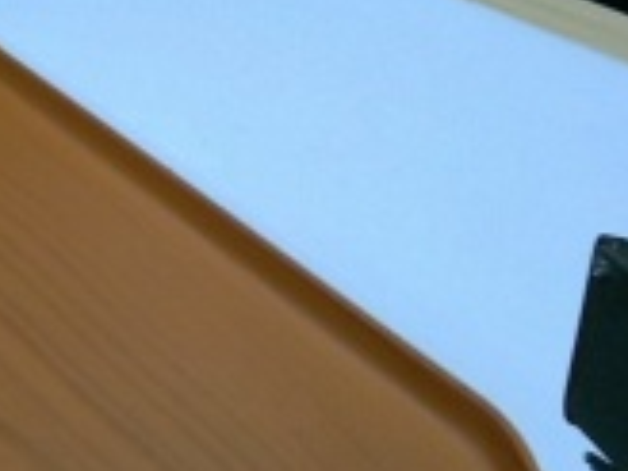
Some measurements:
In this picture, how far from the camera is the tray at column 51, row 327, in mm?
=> Approx. 255 mm
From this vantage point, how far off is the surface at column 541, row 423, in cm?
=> Approx. 27 cm
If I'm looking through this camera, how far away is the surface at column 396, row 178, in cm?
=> Approx. 34 cm
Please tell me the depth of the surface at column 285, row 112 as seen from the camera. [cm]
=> Approx. 37 cm
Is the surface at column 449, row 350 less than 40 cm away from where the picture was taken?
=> Yep
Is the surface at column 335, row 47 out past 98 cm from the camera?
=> Nope
